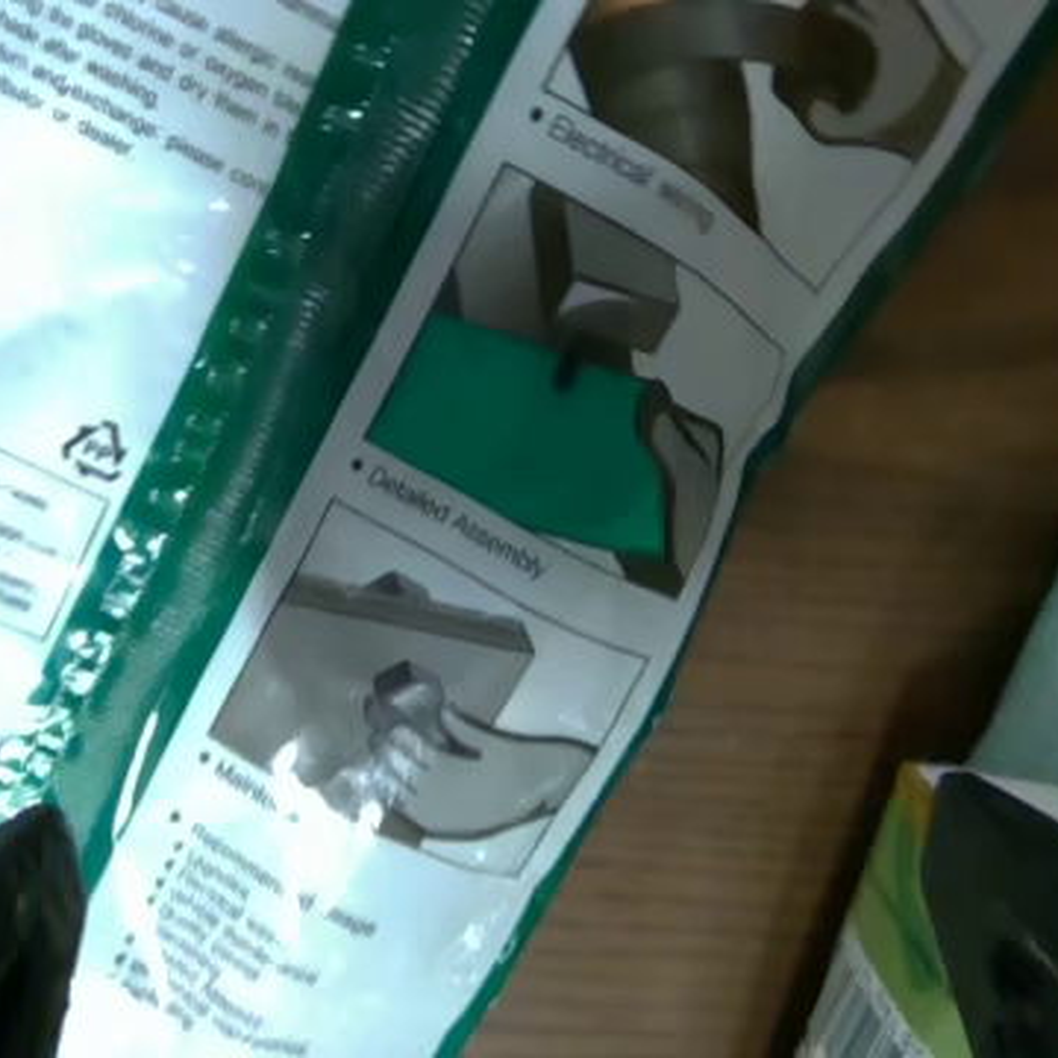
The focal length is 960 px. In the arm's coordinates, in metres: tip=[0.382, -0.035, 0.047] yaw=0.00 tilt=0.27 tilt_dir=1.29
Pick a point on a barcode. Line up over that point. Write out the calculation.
Barcode: pixel (856, 994)
Where the gripper would land: (451, 681)
Error right in the image: about 0.058 m
Error up in the image: about -0.039 m
Image right, in the arm's axes = (cos(yaw), sin(yaw)) = (cos(0.00), sin(0.00)) = (1.000, 0.000)
Image up, in the arm's axes = (-sin(yaw), cos(yaw)) = (0.000, 1.000)
Move = error right * image right + error up * image up = 0.058 * (1.000, 0.000) + (-0.039) * (0.000, 1.000) = (0.058, -0.039) m
Target = tip + move = (0.382, -0.035) + (0.058, -0.039) = (0.440, -0.074) m
Distance to move = sqrt(0.058^2 + (-0.039)^2) = 0.070 m
Lined up before moving (within 0.02 m)? 0.070 >= 0.02, so no
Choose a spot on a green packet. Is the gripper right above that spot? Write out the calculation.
Green packet: pixel (327, 312)
Where the gripper would land: (451, 681)
Error right in the image: about -0.016 m
Error up in the image: about 0.057 m
Image right, in the arm's axes = (cos(yaw), sin(yaw)) = (cos(0.00), sin(0.00)) = (1.000, 0.000)
Image up, in the arm's axes = (-sin(yaw), cos(yaw)) = (0.000, 1.000)
Move = error right * image right + error up * image up = -0.016 * (1.000, 0.000) + 0.057 * (0.000, 1.000) = (-0.016, 0.057) m
Target = tip + move = (0.382, -0.035) + (-0.016, 0.057) = (0.366, 0.022) m
Distance to move = sqrt((-0.016)^2 + 0.057^2) = 0.059 m
Lined up (within 0.02 m)? 0.059 >= 0.02, so no
